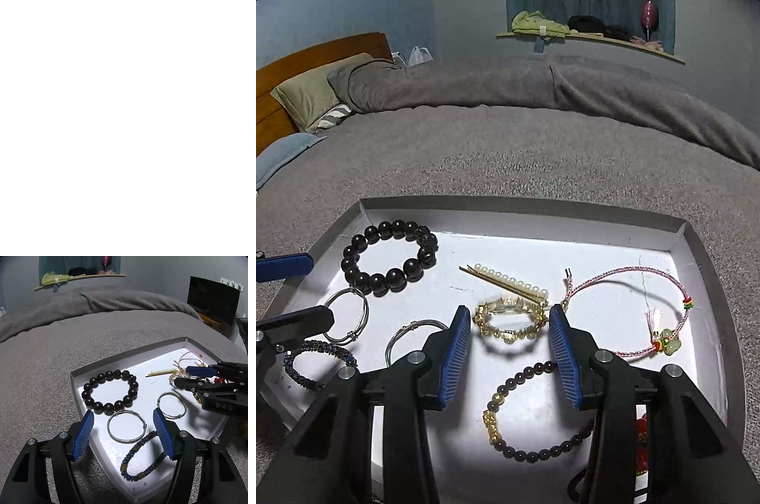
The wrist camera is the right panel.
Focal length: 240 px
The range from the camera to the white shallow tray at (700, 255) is 0.125 m.
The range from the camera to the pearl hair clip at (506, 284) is 0.157 m.
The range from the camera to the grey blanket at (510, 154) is 0.308 m.
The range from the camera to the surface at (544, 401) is 0.104 m.
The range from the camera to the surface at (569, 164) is 0.282 m.
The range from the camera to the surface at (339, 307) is 0.149 m.
